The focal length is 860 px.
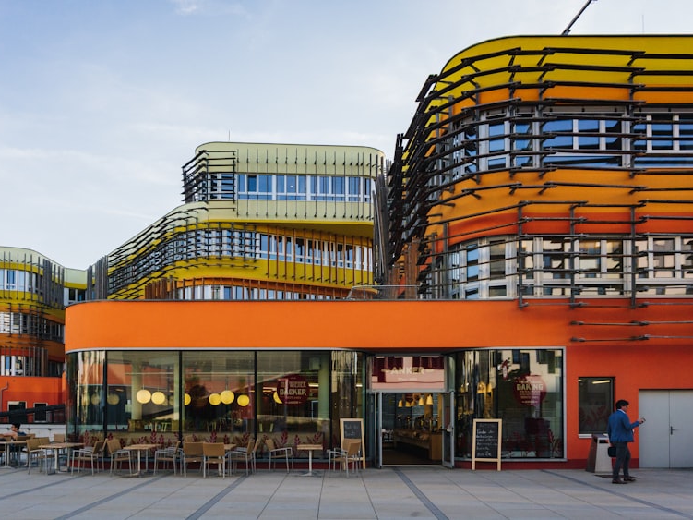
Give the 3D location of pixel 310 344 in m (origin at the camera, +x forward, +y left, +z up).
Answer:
(20.44, 0.86, -2.00)

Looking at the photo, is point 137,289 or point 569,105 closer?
point 569,105

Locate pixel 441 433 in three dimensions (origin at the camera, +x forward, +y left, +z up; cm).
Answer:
(2111, -232, -424)

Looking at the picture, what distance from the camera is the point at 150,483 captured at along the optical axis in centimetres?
1747

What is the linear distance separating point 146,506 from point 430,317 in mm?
8756

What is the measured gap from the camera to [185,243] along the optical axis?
1575 inches

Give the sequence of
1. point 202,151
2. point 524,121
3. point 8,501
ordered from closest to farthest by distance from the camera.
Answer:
1. point 8,501
2. point 524,121
3. point 202,151

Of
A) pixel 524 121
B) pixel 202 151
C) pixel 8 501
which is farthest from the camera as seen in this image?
pixel 202 151

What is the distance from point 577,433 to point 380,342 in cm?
493

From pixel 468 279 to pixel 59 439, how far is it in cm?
1119

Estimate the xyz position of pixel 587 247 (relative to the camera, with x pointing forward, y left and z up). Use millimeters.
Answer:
(20694, -5709, 307)

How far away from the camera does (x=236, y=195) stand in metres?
40.7

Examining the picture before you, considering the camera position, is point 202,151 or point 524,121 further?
point 202,151

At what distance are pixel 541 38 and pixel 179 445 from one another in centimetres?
1306

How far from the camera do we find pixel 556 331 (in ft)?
66.4

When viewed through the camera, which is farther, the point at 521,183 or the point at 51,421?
the point at 51,421

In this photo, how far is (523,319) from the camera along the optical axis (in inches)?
796

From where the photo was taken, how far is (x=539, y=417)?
20.0 meters

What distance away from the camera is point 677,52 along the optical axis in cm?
2114

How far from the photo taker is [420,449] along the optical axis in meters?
21.3

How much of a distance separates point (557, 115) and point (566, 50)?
1531 mm

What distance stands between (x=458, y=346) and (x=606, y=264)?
4.04 metres

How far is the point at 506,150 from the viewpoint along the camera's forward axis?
20.9m
